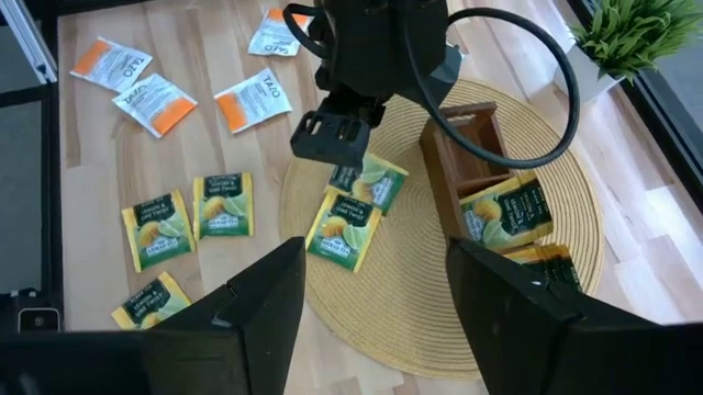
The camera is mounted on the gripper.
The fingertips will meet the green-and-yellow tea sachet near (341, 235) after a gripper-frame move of 2 cm left, 13 cm down and 26 cm forward.
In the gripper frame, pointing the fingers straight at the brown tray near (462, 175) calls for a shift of 12 cm right and 7 cm down.
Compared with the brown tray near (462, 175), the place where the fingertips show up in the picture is lower.
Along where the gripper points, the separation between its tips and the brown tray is 30 cm.
